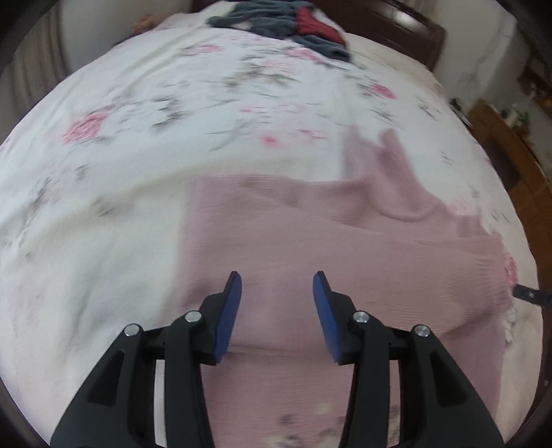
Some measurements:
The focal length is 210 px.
- At what distance from the camera does the floral bedspread at 120,155 appear, in m?
- 0.193 metres
- Along the viewing direction, how far away is the pink knit sweater at 310,234, in m?
- 0.198 metres
- What distance is the point at 305,51 from the camera at, in m?
- 0.504 metres
- For the point at 364,146 and the point at 439,279, how much farther from the camera is the first, in m?
- 0.107 metres
- When you look at this photo, can you tell me which of the two, the point at 252,161 or the point at 265,231, is positioned farther away from the camera that took it?
- the point at 252,161
- Looking at this photo, what's the depth of the point at 197,262, in m?
- 0.161 metres
- i need the depth for the point at 360,58
(Unit: m)
- 0.636 metres
- How far apart are the point at 265,231 and the point at 252,161 in real space, point to point, in m?
- 0.091 metres
